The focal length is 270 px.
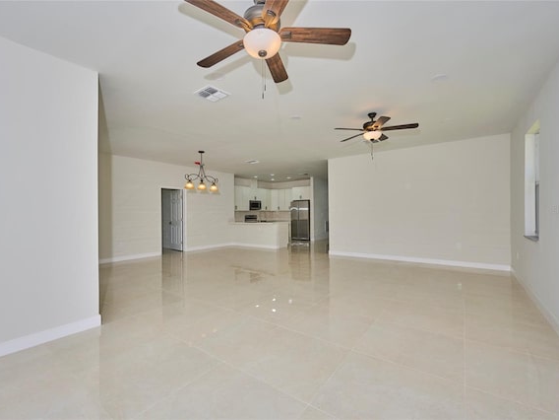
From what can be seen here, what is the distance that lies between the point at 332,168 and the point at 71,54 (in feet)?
20.3

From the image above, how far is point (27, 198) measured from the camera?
7.94 ft

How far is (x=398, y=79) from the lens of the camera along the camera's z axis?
315cm

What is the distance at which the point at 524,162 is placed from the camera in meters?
4.32

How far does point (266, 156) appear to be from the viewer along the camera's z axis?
7180 mm

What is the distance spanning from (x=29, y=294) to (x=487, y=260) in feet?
24.3

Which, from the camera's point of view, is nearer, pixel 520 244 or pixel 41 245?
pixel 41 245

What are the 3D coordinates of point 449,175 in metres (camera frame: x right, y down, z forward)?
(3.73, -0.77, 6.10)

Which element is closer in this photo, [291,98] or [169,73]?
[169,73]

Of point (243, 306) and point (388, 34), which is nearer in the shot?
point (388, 34)

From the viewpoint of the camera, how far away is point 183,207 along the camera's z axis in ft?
28.6

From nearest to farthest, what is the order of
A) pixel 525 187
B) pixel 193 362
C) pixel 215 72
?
pixel 193 362 < pixel 215 72 < pixel 525 187

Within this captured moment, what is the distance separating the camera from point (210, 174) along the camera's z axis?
9375mm

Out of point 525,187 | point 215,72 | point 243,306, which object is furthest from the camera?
point 525,187

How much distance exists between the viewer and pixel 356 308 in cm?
348

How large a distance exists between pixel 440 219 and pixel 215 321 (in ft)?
18.0

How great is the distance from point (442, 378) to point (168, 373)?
2054mm

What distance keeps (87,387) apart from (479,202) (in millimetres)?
6932

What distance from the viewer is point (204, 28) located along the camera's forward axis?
7.30ft

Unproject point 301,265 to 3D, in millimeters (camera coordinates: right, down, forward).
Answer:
(496, 1273, 6246)

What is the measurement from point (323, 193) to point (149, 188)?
7.07m

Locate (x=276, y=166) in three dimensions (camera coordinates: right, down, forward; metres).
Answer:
(-0.12, -1.40, 8.66)

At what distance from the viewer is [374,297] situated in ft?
12.9
